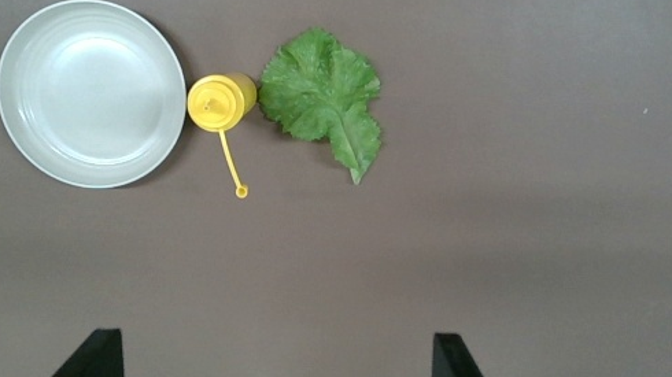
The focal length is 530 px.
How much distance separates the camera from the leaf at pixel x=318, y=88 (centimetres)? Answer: 57.0 cm
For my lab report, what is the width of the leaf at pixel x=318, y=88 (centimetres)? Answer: 14.4 cm
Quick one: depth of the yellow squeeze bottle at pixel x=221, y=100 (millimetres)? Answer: 429 mm
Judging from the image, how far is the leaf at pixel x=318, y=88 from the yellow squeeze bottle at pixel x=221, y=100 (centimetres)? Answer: 16.4 cm
